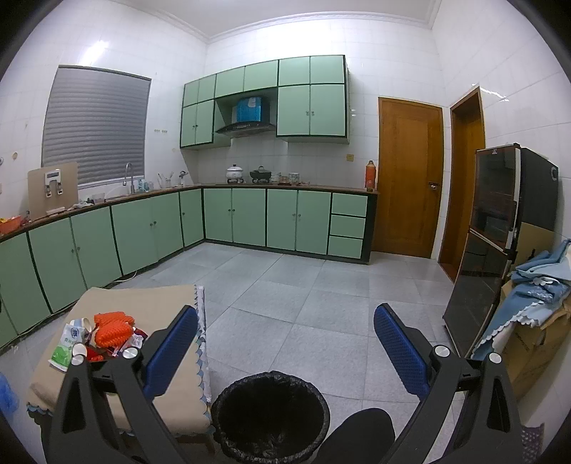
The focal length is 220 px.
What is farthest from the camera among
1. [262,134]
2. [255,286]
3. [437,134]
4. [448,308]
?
[262,134]

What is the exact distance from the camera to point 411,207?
2.48 m

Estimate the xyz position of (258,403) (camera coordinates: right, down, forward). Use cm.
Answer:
(-9.9, 58.2, 63.6)

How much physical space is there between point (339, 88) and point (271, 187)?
1.41 meters

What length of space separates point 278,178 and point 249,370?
2091 millimetres

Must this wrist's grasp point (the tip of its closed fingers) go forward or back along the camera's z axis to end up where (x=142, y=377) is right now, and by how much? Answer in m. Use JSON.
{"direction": "back", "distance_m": 0.070}

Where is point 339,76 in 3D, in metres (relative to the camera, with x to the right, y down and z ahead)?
(0.602, -1.870, 1.886)

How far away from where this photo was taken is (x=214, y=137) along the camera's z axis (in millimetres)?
2628

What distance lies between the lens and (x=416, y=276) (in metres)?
2.04

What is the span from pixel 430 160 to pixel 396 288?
1758mm

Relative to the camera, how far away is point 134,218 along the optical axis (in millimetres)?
1774

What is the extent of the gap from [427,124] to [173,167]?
3553 millimetres

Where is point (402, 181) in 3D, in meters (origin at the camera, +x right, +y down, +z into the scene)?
(1.486, -0.792, 2.429)

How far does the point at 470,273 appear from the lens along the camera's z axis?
0.99 m

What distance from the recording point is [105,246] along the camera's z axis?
148.3 centimetres

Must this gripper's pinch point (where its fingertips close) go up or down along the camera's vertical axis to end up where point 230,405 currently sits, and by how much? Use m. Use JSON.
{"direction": "down", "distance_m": 0.497}

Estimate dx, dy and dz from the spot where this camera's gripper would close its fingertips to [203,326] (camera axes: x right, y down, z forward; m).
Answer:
(-0.241, 0.206, 0.446)

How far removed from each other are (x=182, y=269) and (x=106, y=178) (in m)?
1.41

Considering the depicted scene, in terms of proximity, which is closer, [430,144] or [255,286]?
[255,286]

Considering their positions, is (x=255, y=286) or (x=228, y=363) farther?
(x=255, y=286)

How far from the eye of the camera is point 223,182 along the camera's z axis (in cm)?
317.4

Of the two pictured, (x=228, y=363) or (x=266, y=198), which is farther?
(x=266, y=198)

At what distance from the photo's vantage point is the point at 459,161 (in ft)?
6.38

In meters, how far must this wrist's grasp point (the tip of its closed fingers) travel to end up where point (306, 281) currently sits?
1.88

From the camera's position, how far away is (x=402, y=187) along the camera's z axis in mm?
2451

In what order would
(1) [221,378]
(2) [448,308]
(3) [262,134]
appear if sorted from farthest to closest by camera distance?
(3) [262,134], (2) [448,308], (1) [221,378]

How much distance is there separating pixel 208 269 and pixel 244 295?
25.08 inches
